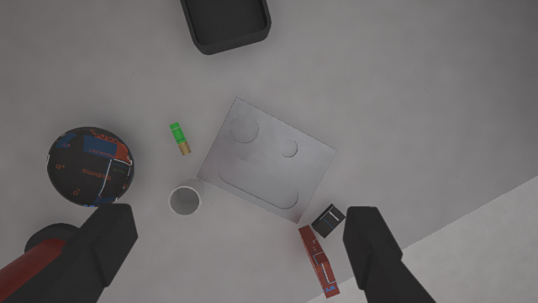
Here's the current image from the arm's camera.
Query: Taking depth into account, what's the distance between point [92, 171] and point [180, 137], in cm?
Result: 14.4
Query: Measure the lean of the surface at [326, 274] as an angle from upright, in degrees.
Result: 90
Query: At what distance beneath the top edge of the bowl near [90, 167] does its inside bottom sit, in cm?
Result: 2.8
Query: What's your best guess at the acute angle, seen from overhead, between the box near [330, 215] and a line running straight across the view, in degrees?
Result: 46
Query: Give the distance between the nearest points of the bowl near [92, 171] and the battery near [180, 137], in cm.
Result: 6.4
